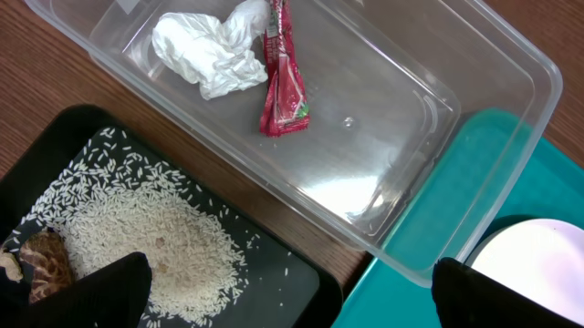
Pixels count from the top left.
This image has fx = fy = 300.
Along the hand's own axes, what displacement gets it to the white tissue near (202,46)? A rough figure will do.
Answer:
left: 7 cm / up: 6 cm / forward: 17 cm
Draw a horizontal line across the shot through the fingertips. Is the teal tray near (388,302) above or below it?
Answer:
below
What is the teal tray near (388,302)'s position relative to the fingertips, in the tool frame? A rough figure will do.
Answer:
right: 9 cm / down: 18 cm / forward: 13 cm
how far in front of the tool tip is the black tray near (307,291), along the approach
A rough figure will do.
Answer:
13 cm
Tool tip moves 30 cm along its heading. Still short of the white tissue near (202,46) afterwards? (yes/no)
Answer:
no
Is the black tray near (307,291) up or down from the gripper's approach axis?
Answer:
down
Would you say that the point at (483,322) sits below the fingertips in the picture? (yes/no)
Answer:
yes
